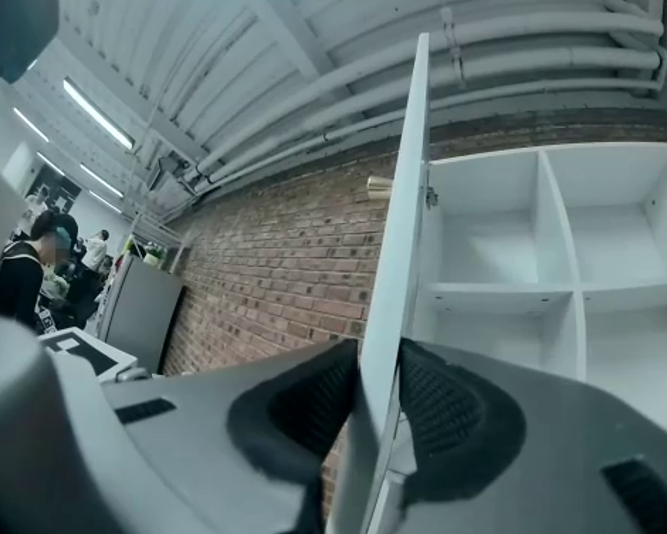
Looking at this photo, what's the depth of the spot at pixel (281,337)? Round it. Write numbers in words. Ninety-four centimetres
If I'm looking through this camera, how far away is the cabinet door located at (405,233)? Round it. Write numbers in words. Eleven centimetres
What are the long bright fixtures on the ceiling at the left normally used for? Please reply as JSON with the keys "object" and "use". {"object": "ceiling lights", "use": "lighting up the room"}
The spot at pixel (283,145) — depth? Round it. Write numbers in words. One hundred thirty-two centimetres
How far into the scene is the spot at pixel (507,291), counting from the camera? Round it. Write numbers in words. Twenty-six centimetres
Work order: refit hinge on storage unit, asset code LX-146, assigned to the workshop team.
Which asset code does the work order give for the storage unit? LX-146
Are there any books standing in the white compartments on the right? No, none are visible.
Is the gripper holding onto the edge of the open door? Yes, it is.
